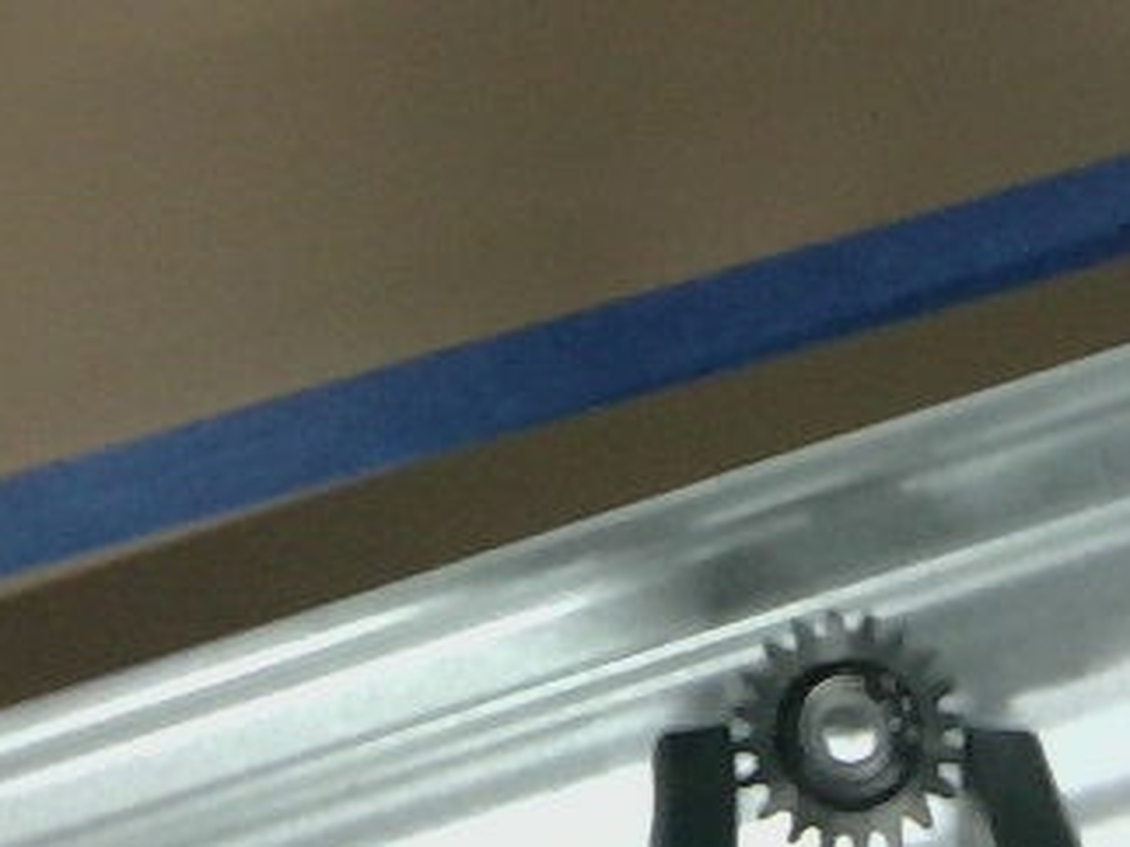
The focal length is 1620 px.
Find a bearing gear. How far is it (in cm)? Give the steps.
Position in the image: (848, 740)
Opposite edges: (824, 618), (869, 844)
Size in pixels = √((869 − 824)² + (844 − 618)²) = 230 px
True size ≈ 2.1 cm
Depth = focal length × true size ÷ size in pixels = 1620 × 2.1 ÷ 230 = 14.8 cm
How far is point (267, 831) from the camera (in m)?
0.167
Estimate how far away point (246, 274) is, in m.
0.170
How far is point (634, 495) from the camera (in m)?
0.169
